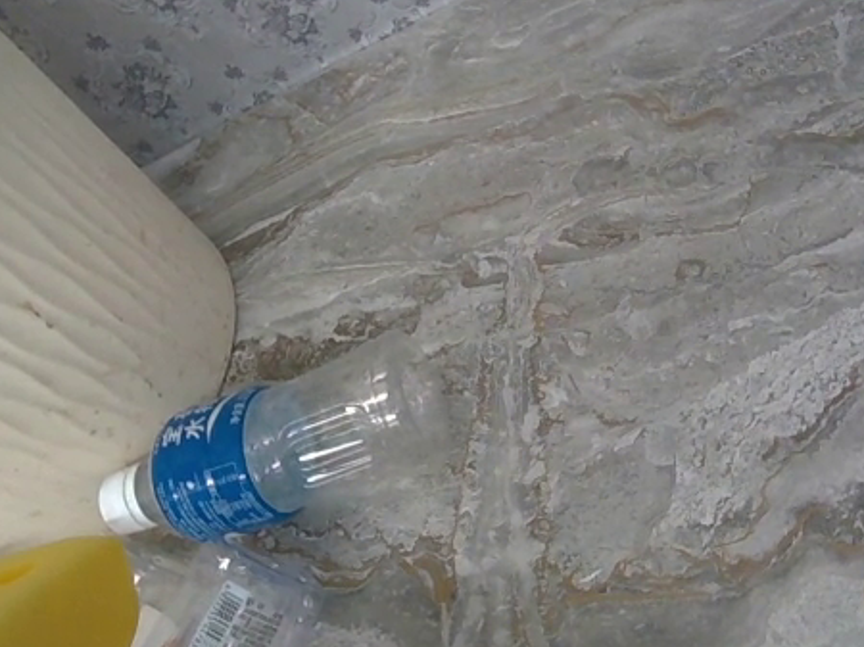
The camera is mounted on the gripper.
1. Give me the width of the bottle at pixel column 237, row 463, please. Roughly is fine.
My estimate is 2 in.
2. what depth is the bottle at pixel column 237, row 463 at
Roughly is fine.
Estimated at 12 in.
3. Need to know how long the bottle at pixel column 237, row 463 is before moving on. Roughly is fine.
That's around 6 in.
